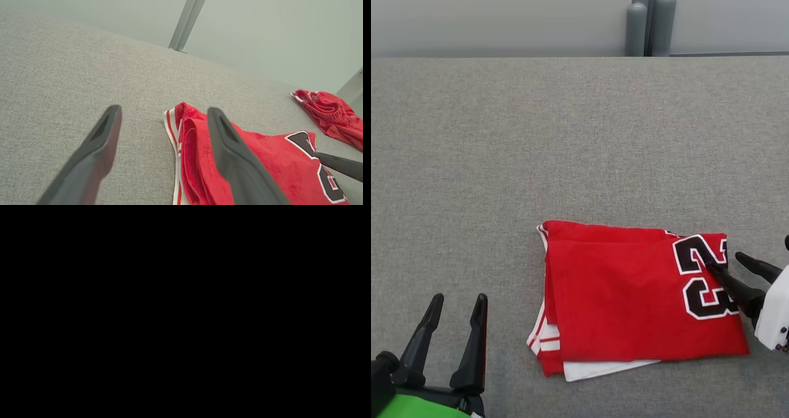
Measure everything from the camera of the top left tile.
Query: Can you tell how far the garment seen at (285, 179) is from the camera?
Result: 8.8 in or so.
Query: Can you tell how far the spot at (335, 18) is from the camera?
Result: 35.5 in or so.
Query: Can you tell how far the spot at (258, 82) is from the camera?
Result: 20.4 in or so.
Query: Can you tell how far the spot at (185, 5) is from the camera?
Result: 28.3 in or so.
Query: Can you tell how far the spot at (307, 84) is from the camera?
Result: 43.4 in or so.
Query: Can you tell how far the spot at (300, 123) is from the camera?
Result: 16.8 in or so.
